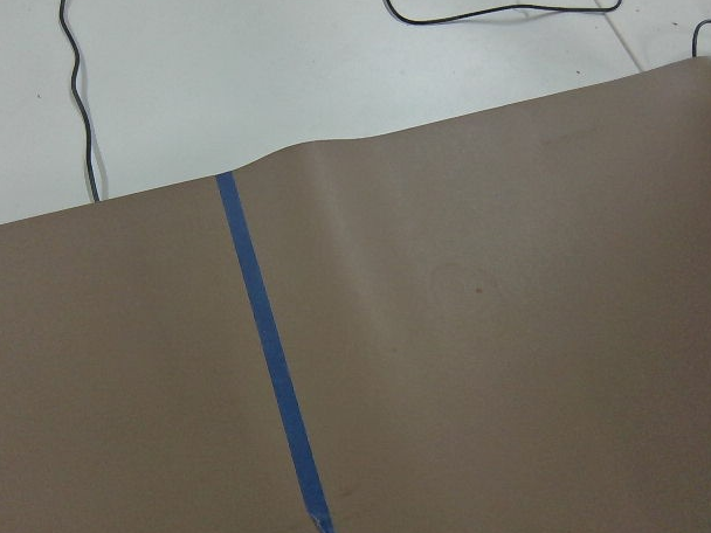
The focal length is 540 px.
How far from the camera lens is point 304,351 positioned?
0.293 meters

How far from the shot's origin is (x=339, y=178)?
335 mm

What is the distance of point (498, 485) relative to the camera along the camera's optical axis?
273 mm

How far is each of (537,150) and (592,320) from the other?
11.6 centimetres

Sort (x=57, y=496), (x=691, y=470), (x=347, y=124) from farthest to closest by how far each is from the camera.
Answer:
1. (x=347, y=124)
2. (x=691, y=470)
3. (x=57, y=496)

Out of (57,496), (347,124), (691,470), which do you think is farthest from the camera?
(347,124)

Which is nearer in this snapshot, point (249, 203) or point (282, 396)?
point (282, 396)

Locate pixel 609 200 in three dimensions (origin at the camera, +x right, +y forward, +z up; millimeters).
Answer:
(159, 342, 41)

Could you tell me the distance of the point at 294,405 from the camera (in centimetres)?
28.2

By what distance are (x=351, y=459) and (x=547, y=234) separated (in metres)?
0.176

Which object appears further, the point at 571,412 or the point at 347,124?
the point at 347,124

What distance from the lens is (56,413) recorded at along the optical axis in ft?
0.898

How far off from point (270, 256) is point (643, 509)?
0.235 meters

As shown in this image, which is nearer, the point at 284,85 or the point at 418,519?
the point at 418,519

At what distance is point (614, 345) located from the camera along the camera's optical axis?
1.002 ft

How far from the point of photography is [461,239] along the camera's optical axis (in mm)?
325

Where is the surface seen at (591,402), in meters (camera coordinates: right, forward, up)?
(0.126, 0.292, -0.073)

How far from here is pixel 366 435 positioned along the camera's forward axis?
0.278m

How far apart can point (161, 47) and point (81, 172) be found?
0.477 feet

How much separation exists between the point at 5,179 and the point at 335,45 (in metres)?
0.306

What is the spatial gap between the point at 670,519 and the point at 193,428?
0.244m

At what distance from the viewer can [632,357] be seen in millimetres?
303

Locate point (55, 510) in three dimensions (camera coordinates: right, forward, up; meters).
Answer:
(-0.143, 0.257, -0.116)
